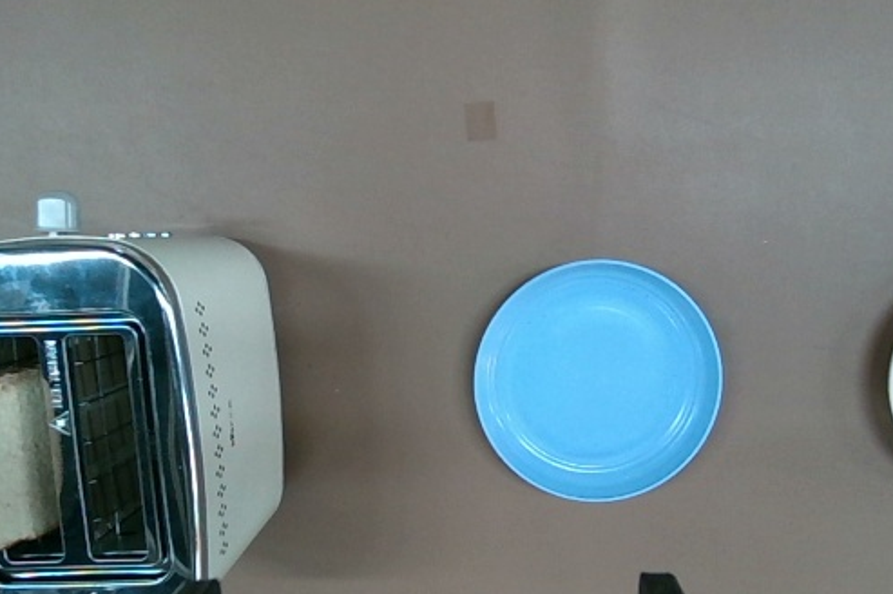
With the least rotation, the arm should get the toaster at pixel (145, 326) off the edge of the image. Should the camera yaw right or left?

right

If the toaster at pixel (145, 326) were nudged away from the picture's centre line, which way would it travel, left or right?

left

